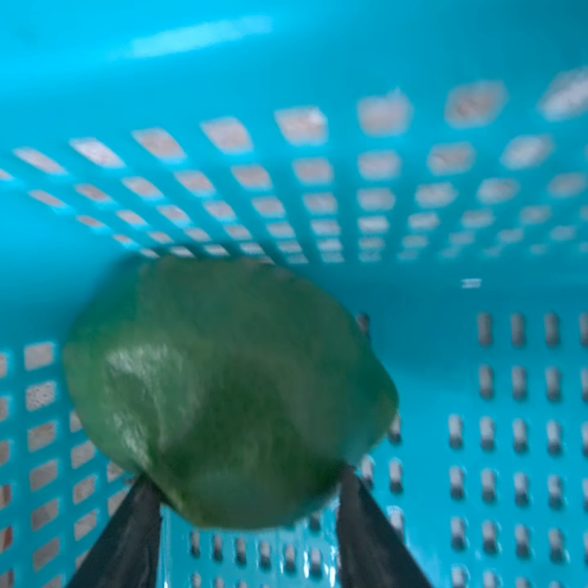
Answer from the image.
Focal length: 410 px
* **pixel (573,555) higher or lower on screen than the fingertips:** Lower.
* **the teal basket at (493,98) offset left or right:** Right by 2.8 centimeters.
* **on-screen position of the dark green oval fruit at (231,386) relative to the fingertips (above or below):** Above.
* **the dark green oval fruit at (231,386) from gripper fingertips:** 2.5 centimeters.
